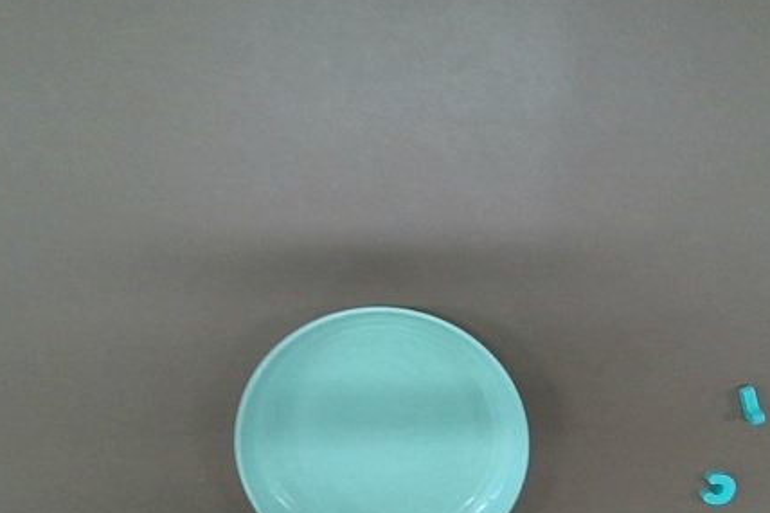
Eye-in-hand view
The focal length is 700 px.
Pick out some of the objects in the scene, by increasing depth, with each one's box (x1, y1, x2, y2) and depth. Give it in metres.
blue plastic letter: [739, 385, 766, 425]; 0.480 m
blue plastic letter: [700, 470, 738, 506]; 0.502 m

